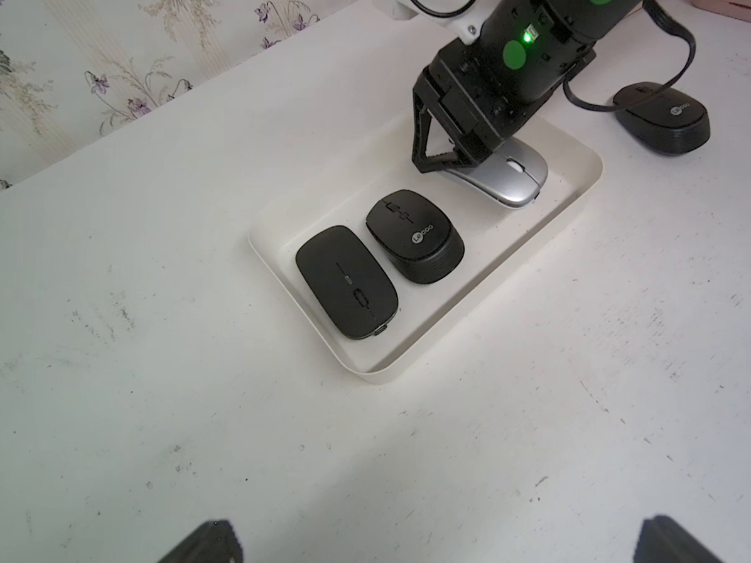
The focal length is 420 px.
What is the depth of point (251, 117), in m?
0.497
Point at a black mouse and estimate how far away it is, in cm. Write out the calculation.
Pixel: (346, 278)
Edge pixels: (319, 303), (378, 263)
Size in the image = sqrt((378 - 319)^2 + (303 - 263)^2) = 71 px
Physical size ≈ 5.7 cm
Depth = focal length * physical size / size in the image = 420 * 5.7 / 71 = 33.7 cm
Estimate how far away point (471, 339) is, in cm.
33.7
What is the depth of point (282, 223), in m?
0.391
